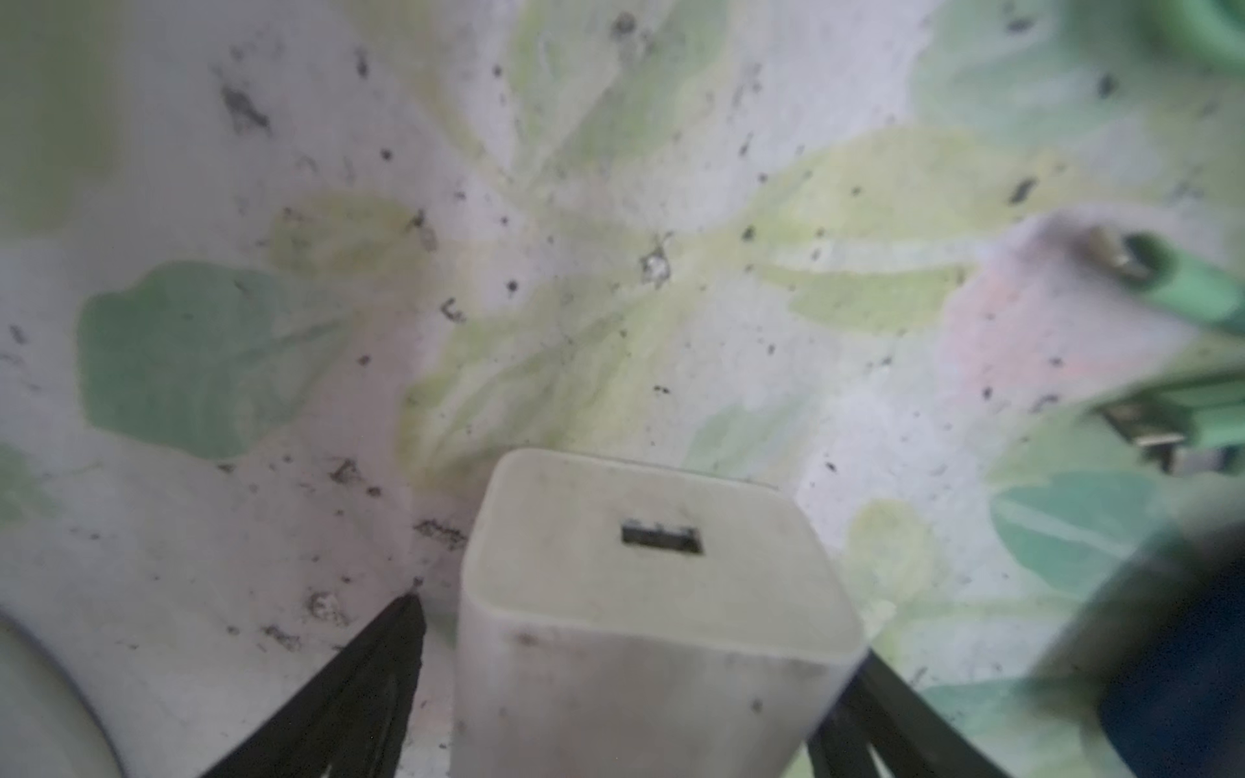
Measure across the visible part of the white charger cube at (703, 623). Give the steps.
Physical size ≈ 5.3 cm
Edges: (459, 611), (862, 631)
Apparent size = √((862 − 459)² + (631 − 611)²) = 403 px
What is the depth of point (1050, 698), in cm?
10.5
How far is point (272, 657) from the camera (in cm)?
10.2
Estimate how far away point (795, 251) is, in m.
0.062
